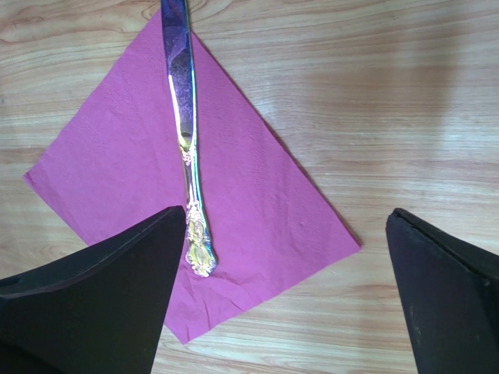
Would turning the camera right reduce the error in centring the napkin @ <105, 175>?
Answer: no
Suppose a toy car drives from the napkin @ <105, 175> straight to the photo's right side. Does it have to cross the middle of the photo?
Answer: yes
